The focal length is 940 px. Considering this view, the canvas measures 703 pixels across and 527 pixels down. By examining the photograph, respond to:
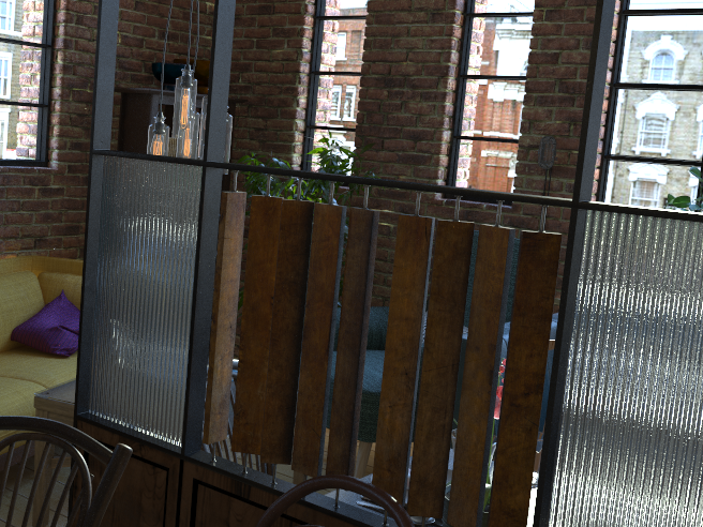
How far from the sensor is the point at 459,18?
486 cm

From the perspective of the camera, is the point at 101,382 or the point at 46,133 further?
the point at 46,133

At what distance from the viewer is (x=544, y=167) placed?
4.59m

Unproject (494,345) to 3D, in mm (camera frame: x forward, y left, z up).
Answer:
(1529, -222, -128)

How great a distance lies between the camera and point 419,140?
4974mm

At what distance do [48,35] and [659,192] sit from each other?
123 inches

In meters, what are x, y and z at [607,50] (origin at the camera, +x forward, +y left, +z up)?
(1.44, -0.37, 0.31)

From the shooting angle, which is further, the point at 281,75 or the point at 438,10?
the point at 281,75

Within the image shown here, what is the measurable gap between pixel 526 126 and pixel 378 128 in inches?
32.1

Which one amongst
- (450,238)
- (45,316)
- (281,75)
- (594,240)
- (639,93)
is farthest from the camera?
(281,75)

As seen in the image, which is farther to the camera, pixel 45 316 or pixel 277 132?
pixel 277 132

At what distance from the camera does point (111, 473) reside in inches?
65.8

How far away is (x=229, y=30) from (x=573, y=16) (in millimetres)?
3038

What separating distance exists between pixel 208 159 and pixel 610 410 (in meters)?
0.86

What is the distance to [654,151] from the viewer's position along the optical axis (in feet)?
15.2

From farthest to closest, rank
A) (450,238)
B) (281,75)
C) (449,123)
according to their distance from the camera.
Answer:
(281,75) > (449,123) > (450,238)

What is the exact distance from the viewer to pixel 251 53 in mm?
5515

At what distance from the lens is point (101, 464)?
204cm

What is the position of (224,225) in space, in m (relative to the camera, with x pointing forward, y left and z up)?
(1.79, 0.24, 0.07)

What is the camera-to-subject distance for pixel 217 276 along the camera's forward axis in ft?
5.93

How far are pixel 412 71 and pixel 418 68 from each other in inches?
1.5

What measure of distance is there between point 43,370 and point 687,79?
319cm

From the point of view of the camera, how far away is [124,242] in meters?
2.00
